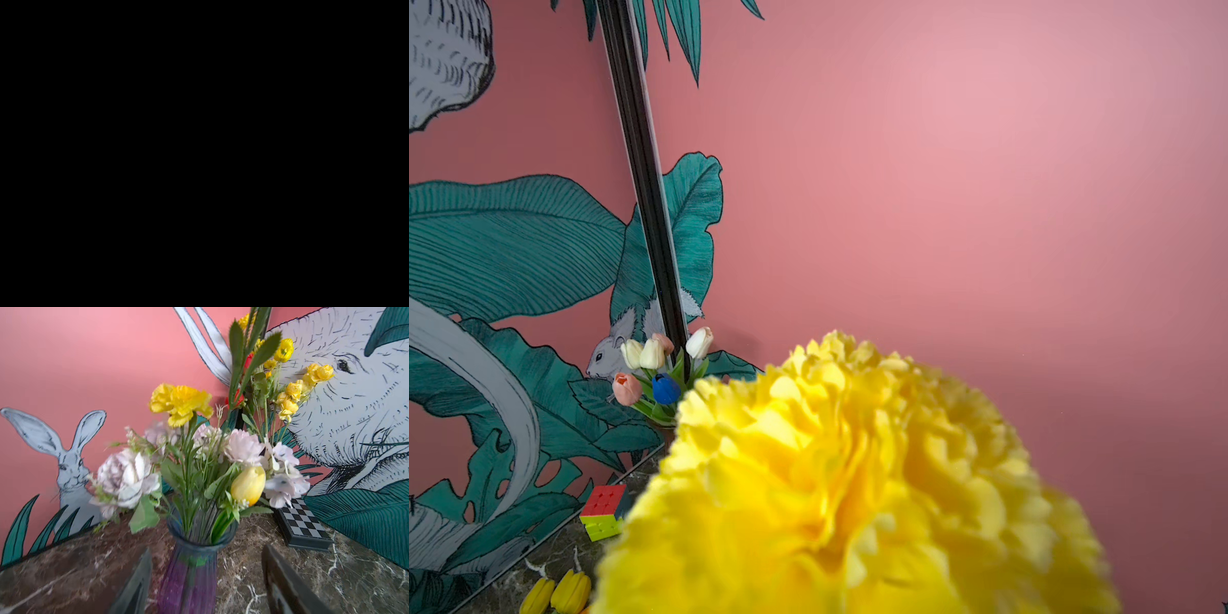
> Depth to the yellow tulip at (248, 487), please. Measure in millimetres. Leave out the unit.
182
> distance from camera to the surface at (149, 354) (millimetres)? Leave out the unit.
437
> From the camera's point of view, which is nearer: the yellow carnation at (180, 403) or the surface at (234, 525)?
yellow carnation at (180, 403)
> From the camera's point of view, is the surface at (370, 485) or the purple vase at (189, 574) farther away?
surface at (370, 485)
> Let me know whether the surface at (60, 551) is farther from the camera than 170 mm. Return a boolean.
true
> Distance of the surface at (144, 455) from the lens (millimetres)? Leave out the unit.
186
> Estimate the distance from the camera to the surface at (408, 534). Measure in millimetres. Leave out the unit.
531
